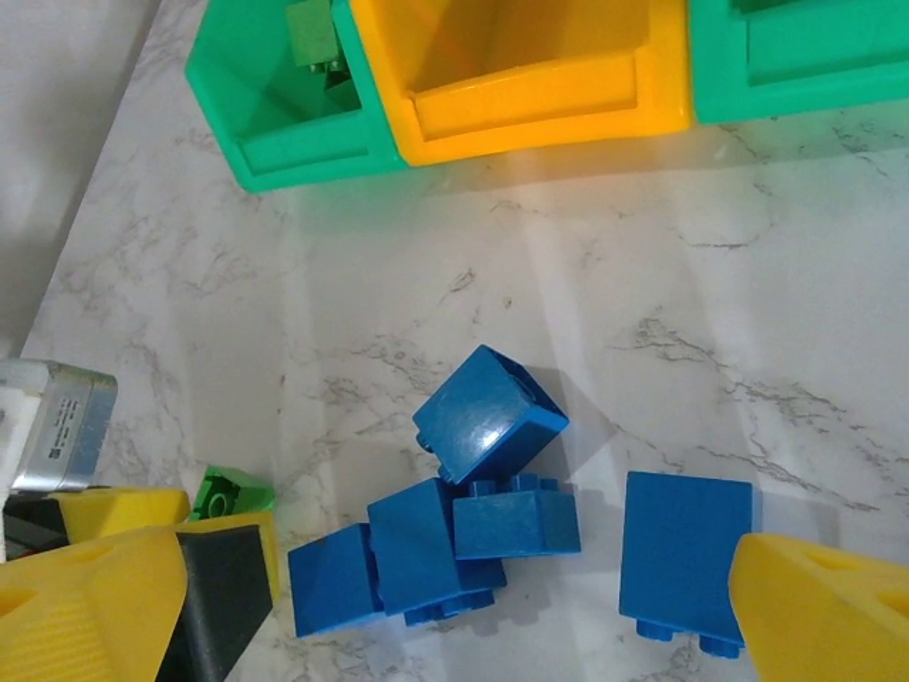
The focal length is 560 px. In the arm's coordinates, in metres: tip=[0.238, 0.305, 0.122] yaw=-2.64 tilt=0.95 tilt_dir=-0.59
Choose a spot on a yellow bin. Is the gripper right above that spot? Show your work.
Yellow bin: at (472, 93)
Where the gripper would land: (611, 562)
Offset right in the image ≈ -0.029 m
Offset up in the image ≈ 0.167 m
Image right, in the arm's axes = (cos(yaw), sin(yaw)) = (cos(-2.64), sin(-2.64)) = (-0.877, -0.481)
Image up, in the arm's axes = (-sin(yaw), cos(yaw)) = (0.481, -0.877)
Move = offset right × image right + offset up × image up = -0.029 × (-0.877, -0.481) + 0.167 × (0.481, -0.877) = (0.106, -0.133) m
Goal = tip + move = (0.238, 0.305) + (0.106, -0.133) = (0.344, 0.172) m
Length of the move = √(0.106² + (-0.133)²) = 0.170 m
Lined up (within 0.02 m)? 0.170 ≥ 0.02, so no
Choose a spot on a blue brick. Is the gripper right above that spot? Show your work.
Blue brick: at (529, 519)
Where the gripper would land: (611, 562)
Offset right in the image ≈ -0.024 m
Offset up in the image ≈ 0.012 m
Image right, in the arm's axes = (cos(yaw), sin(yaw)) = (cos(-2.64), sin(-2.64)) = (-0.877, -0.481)
Image up, in the arm's axes = (-sin(yaw), cos(yaw)) = (0.481, -0.877)
Move = offset right × image right + offset up × image up = -0.024 × (-0.877, -0.481) + 0.012 × (0.481, -0.877) = (0.027, 0.001) m
Goal = tip + move = (0.238, 0.305) + (0.027, 0.001) = (0.265, 0.306) m
Length of the move = √(0.027² + 0.001²) = 0.027 m
Lined up (within 0.02 m)? 0.027 ≥ 0.02, so no
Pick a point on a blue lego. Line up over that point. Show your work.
Blue lego: at (490, 418)
Where the gripper would land: (611, 562)
Offset right in the image ≈ -0.036 m
Offset up in the image ≈ 0.045 m
Image right, in the arm's axes = (cos(yaw), sin(yaw)) = (cos(-2.64), sin(-2.64)) = (-0.877, -0.481)
Image up, in the arm's axes = (-sin(yaw), cos(yaw)) = (0.481, -0.877)
Move = offset right × image right + offset up × image up = -0.036 × (-0.877, -0.481) + 0.045 × (0.481, -0.877) = (0.053, -0.022) m
Goal = tip + move = (0.238, 0.305) + (0.053, -0.022) = (0.291, 0.283) m
Length of the move = √(0.053² + (-0.022)²) = 0.057 m
Already lined up (within 0.02 m)? 0.057 ≥ 0.02, so no
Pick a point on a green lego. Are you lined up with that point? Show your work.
Green lego: at (229, 490)
Where the gripper would land: (611, 562)
Offset right in the image ≈ -0.186 m
Offset up in the image ≈ 0.031 m
Image right, in the arm's axes = (cos(yaw), sin(yaw)) = (cos(-2.64), sin(-2.64)) = (-0.877, -0.481)
Image up, in the arm's axes = (-sin(yaw), cos(yaw)) = (0.481, -0.877)
Move = offset right × image right + offset up × image up = -0.186 × (-0.877, -0.481) + 0.031 × (0.481, -0.877) = (0.178, 0.062) m
Goal = tip + move = (0.238, 0.305) + (0.178, 0.062) = (0.416, 0.367) m
Length of the move = √(0.178² + 0.062²) = 0.188 m
Lined up (within 0.02 m)? 0.188 ≥ 0.02, so no
